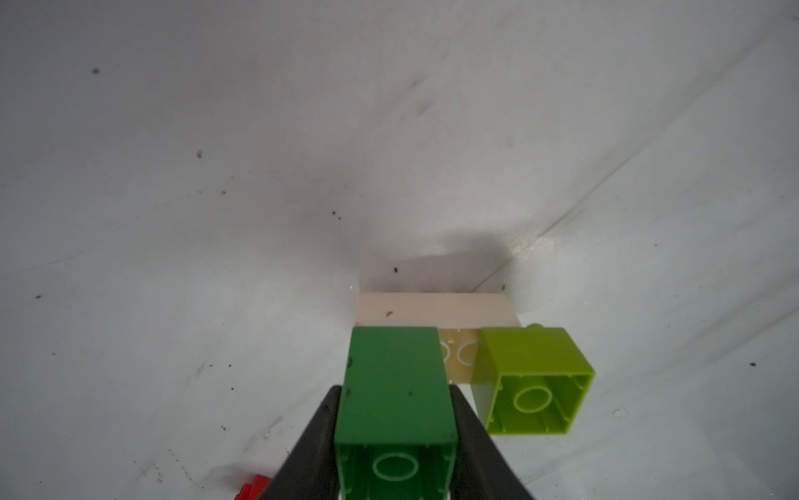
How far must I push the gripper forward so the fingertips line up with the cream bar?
approx. 29 mm

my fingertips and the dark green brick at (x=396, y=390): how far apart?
approx. 15 mm

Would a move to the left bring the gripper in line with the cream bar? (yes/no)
no

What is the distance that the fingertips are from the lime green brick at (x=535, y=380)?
approx. 48 mm

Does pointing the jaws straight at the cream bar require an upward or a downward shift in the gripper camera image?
up

